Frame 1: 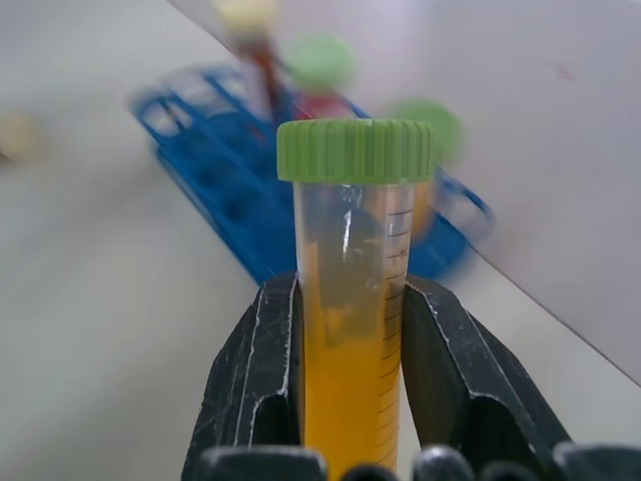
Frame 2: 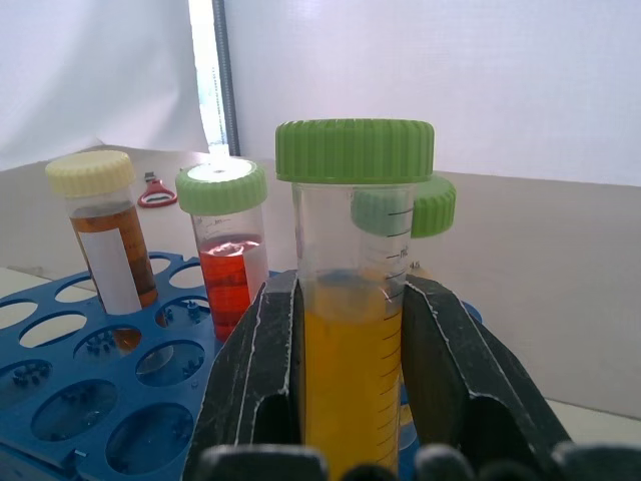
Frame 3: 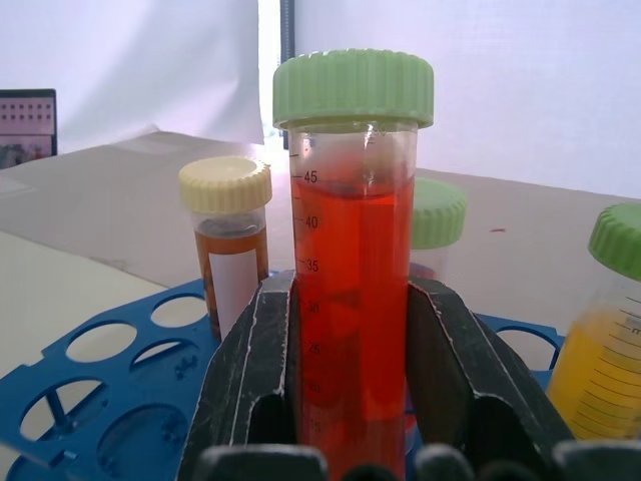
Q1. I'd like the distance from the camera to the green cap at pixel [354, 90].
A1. Roughly 6.8 cm.

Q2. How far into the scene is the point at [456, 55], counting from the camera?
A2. Roughly 63.8 cm.

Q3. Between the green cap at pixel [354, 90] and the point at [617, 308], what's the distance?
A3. Roughly 10.5 cm.

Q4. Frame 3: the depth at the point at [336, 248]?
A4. Roughly 7.8 cm.

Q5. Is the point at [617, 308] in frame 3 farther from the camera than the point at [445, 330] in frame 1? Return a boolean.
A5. True

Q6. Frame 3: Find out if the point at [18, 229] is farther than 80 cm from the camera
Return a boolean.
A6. False

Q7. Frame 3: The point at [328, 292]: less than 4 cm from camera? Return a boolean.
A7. False

